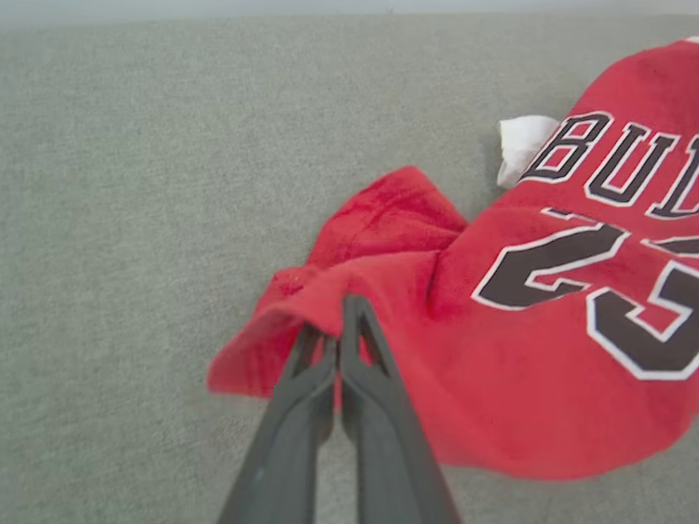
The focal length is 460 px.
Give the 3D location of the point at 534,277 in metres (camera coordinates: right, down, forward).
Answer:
(0.077, 0.007, 0.192)

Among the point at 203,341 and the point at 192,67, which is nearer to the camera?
the point at 203,341

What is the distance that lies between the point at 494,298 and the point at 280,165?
0.128 m

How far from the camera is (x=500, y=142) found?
0.290 meters

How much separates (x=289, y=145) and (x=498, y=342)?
152mm

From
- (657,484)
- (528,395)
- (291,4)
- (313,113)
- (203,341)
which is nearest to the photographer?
(528,395)

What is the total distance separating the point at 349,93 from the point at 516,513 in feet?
0.794

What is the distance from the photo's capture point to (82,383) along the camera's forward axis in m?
0.170

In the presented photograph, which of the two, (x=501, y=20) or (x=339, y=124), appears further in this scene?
(x=501, y=20)

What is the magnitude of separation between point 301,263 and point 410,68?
18.1 centimetres

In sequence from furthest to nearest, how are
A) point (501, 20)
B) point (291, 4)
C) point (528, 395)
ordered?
point (291, 4)
point (501, 20)
point (528, 395)

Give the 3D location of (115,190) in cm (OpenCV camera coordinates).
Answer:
(-11.2, -3.5, 21.3)

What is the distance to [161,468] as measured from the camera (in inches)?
6.48

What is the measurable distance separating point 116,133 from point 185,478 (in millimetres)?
172

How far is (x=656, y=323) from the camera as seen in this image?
0.174m

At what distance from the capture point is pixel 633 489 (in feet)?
0.695

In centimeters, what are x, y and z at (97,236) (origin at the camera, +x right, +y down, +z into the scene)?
(-11.4, -1.1, 19.9)

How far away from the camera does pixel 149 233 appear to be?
20.5 cm

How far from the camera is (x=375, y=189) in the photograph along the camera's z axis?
235 mm

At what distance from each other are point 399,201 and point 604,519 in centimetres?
17.3

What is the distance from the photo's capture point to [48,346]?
173 millimetres

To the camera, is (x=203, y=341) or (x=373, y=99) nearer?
(x=203, y=341)

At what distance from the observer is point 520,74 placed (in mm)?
340
